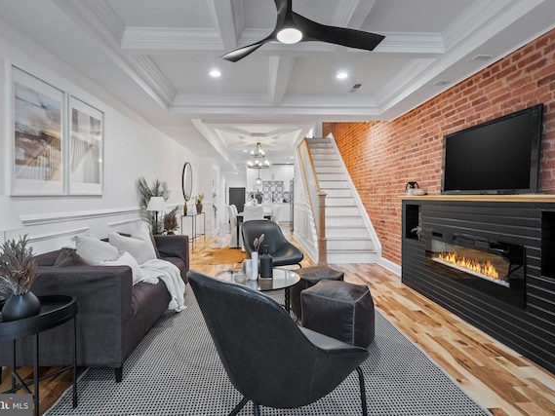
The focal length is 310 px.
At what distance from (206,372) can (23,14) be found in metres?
2.70

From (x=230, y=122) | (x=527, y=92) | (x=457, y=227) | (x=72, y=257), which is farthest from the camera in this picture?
(x=230, y=122)

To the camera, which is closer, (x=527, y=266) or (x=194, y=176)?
(x=527, y=266)

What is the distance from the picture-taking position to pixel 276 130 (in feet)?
25.1

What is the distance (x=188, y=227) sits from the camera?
7.64m

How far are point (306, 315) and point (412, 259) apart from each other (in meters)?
2.15

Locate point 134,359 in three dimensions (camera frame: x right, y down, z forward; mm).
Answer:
(-1053, 1110, 2285)

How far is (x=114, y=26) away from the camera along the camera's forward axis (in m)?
2.55

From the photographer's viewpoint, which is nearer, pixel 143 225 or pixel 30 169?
pixel 30 169

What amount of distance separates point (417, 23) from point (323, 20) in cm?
82

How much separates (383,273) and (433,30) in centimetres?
330

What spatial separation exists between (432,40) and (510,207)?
1.66 meters

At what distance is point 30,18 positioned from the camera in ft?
6.94

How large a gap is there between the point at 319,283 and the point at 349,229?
3607 millimetres

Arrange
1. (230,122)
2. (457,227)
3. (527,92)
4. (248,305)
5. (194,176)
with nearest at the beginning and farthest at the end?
(248,305), (527,92), (457,227), (230,122), (194,176)

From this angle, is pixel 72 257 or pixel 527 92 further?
pixel 527 92

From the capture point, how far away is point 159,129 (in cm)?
543

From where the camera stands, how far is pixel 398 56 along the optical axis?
3.02 m

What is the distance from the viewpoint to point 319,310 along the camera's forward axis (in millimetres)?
2393

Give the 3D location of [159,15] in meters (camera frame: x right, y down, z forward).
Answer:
(-0.95, -1.55, 2.50)

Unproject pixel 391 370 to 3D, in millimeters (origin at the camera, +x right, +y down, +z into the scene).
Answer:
(780, 1113, 2130)

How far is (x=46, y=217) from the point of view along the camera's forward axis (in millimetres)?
2573

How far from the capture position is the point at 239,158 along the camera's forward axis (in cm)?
1215
